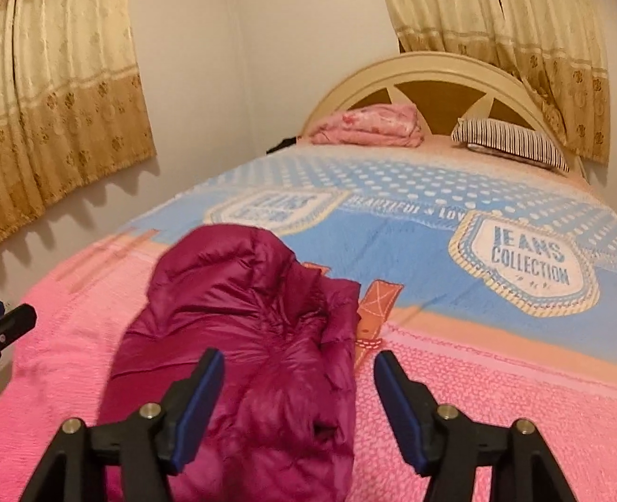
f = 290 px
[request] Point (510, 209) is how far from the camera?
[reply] About 56.9 centimeters from the camera.
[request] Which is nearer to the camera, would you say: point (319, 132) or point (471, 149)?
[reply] Point (471, 149) is closer to the camera.
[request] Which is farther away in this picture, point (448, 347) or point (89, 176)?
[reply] The farther one is point (89, 176).
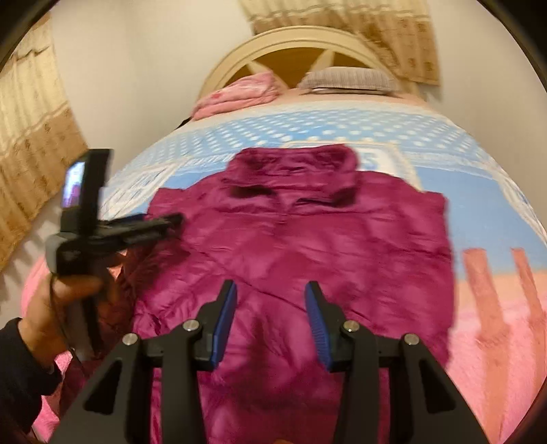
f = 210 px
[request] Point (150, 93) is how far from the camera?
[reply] About 152.2 centimeters from the camera.
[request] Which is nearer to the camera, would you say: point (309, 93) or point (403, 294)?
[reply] Point (403, 294) is closer to the camera.
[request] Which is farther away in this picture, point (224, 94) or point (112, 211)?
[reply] The farther one is point (224, 94).
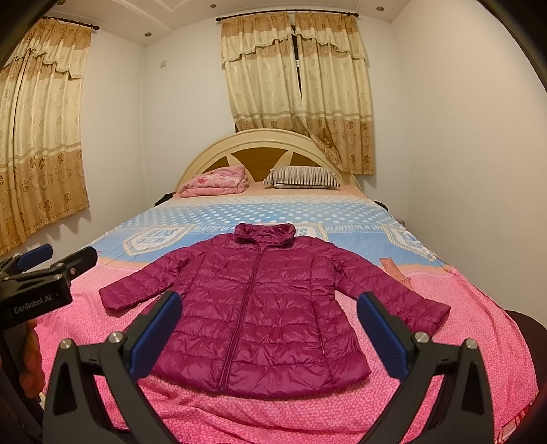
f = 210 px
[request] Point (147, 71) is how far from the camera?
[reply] About 163.5 centimeters from the camera.
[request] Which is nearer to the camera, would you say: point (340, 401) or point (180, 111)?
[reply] Point (340, 401) is closer to the camera.
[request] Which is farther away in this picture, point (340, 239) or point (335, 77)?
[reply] The farther one is point (335, 77).
